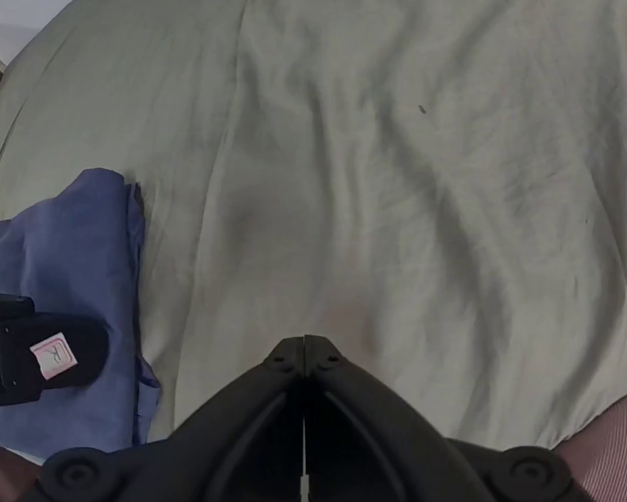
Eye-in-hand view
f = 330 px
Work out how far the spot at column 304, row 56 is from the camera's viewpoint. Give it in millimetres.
206mm
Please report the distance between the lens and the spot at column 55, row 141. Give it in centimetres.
28.9cm
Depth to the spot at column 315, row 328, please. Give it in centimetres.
15.4cm
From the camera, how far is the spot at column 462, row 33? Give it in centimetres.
17.6cm
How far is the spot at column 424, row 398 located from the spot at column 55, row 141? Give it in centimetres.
42.8cm
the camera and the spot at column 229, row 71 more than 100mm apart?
Yes
